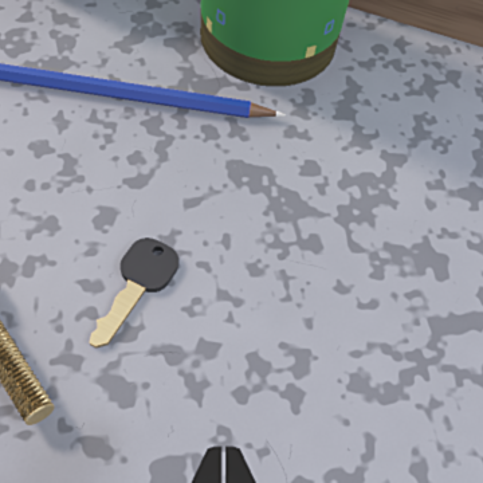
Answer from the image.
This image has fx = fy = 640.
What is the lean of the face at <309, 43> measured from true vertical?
0 deg

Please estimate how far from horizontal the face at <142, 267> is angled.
0 deg

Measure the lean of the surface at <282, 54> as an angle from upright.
0 deg

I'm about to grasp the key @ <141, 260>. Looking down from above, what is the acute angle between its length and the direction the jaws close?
62 deg

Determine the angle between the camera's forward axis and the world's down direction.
31 deg

